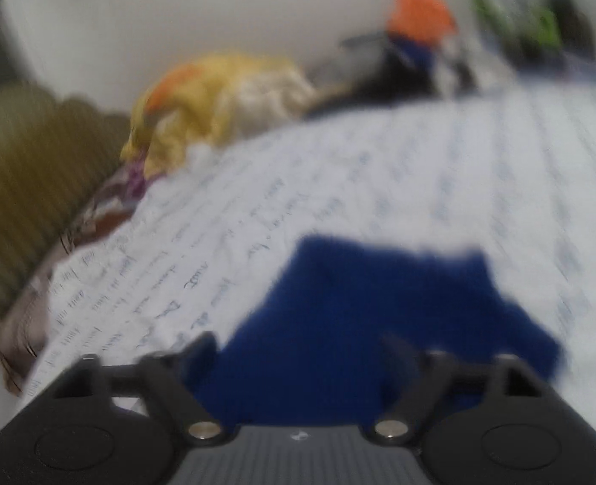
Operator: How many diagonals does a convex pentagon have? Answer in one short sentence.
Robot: A convex pentagon has five diagonals.
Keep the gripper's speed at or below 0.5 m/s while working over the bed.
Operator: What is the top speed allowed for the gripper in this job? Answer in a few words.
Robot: 0.5 m/s
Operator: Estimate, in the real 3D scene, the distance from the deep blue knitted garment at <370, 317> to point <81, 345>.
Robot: 35.6 cm
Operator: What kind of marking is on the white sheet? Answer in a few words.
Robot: Rows of dark, handwriting-like marks
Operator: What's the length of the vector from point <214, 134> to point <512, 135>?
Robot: 66.9 cm
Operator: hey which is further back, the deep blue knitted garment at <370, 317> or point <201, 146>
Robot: point <201, 146>
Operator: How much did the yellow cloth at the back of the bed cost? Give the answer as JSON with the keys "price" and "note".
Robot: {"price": null, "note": "The price can't be told from the photo."}
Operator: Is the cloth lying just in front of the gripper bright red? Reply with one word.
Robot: Blue
